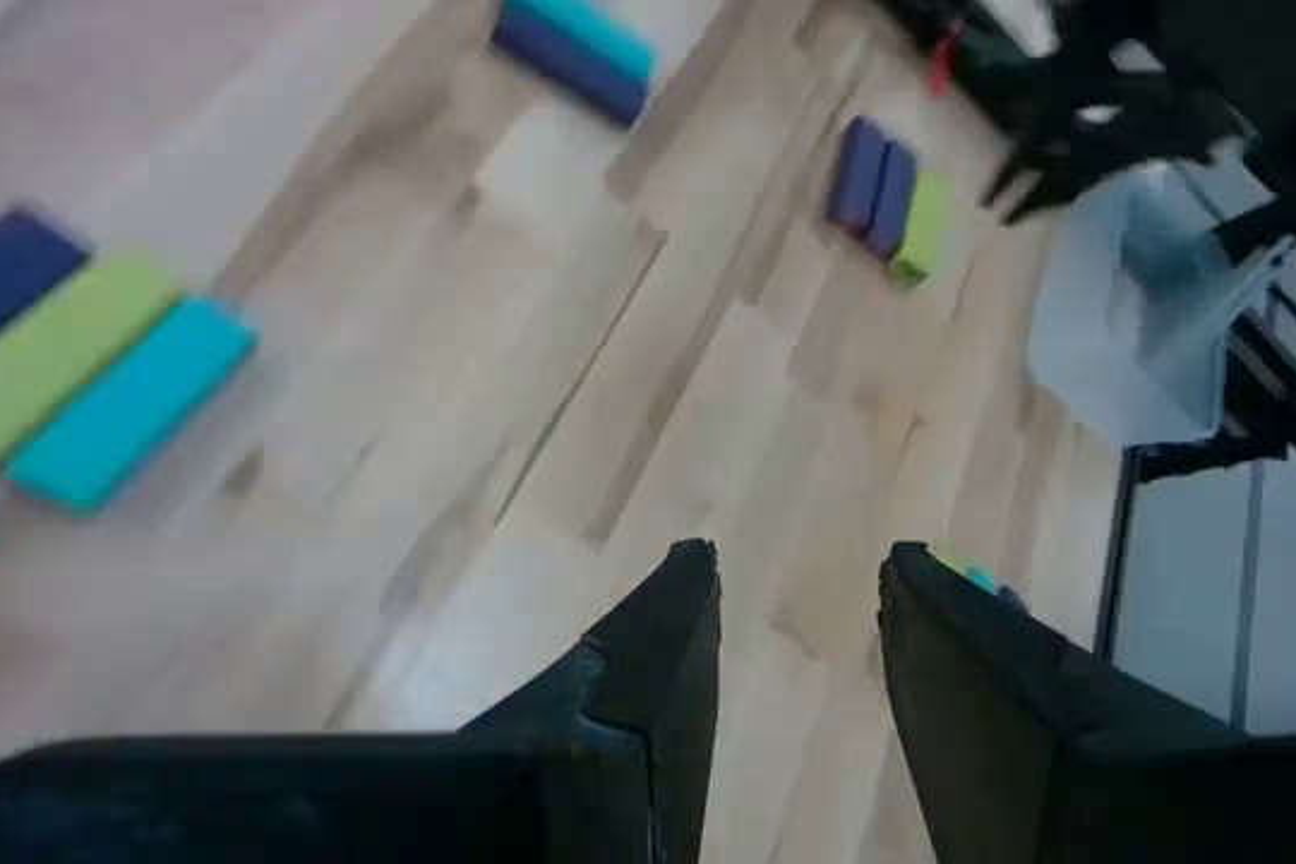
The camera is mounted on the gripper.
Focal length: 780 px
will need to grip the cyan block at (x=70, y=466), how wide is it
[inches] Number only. 1.0
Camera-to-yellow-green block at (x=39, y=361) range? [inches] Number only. 9.1
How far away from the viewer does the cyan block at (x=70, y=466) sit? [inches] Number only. 9.0
